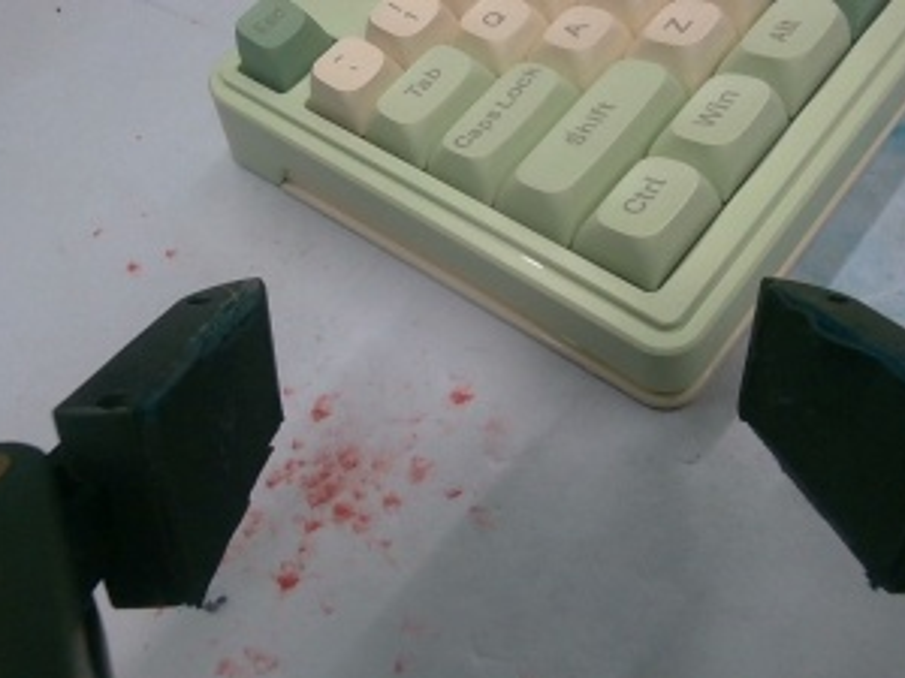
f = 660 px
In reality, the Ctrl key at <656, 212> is 0.9 inches wide.
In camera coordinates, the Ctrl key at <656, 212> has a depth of 4.4 inches.
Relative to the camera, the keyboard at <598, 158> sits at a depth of 4.7 inches.
